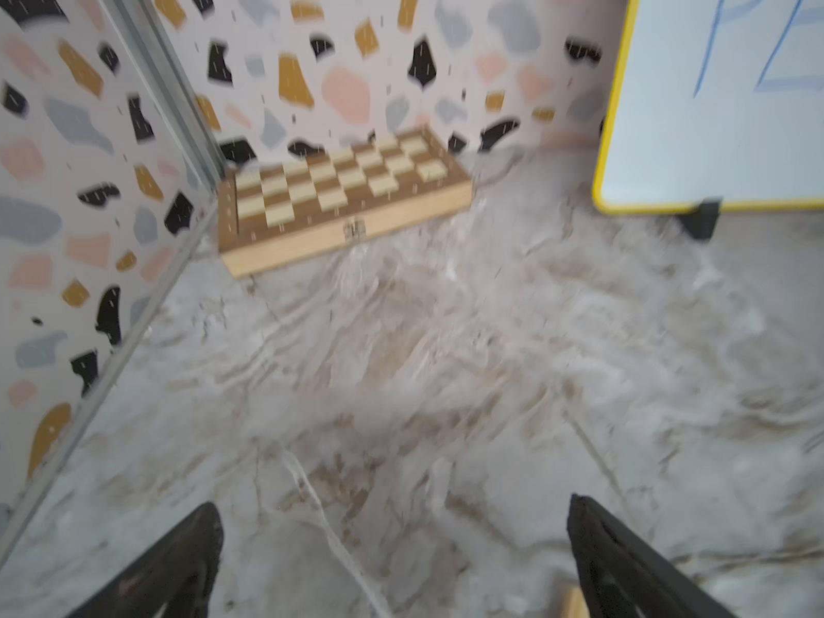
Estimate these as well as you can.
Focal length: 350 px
### How much approach distance remains between the fingertips and the whiteboard at <752, 114>? Reply in plain English.
I'd say 9.2 inches.

### How much higher or lower than the tool line is the whiteboard at <752, 114>, as seen by the wrist camera? Reply in plain English.
Estimate: 4.0 inches up.

### I need to center on the whiteboard at <752, 114>. Shift left or right? Reply in plain English.
From what I can see, right.

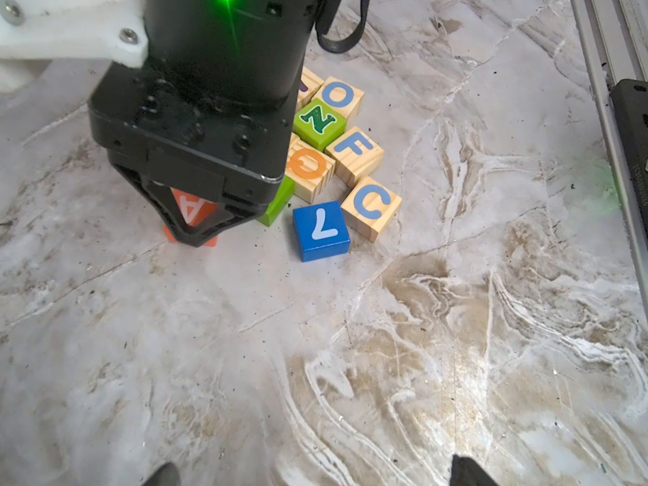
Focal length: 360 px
### How much approach distance remains between the fingertips and the wood block at <356, 153>? Reply in plain English.
I'd say 7.5 inches.

### How much higher or lower than the tool line is the plain-wood cube at <310, 166>, as seen by the wrist camera? Reply in plain English.
Estimate: 1.6 inches up.

### I need to center on the wood block at <356, 153>. Shift left or right? Reply in plain English.
From what I can see, right.

